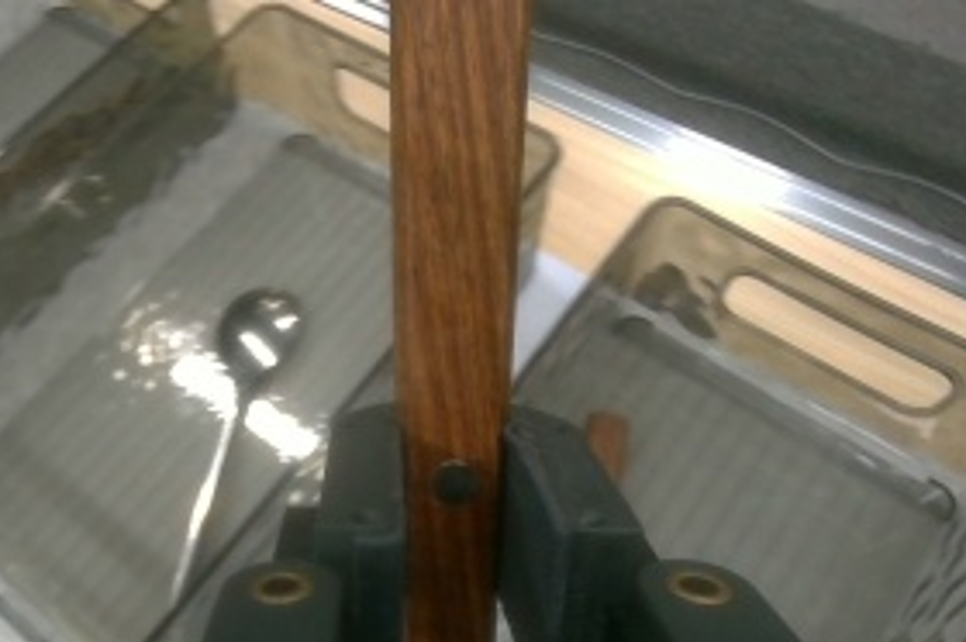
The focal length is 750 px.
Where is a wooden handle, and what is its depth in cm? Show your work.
Position in the image: (460, 39)
Edge pixels: (398, 383), (508, 383)
Apparent size = 508 - 398 = 110 px
True size ~ 1.2 cm
Depth = focal length * true size / apparent size = 750 * 1.2 / 110 = 8.2 cm
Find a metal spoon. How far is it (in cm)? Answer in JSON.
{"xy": [257, 333], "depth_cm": 34.5}
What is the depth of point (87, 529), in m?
0.314
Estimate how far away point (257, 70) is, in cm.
35.5
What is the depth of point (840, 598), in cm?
28.1
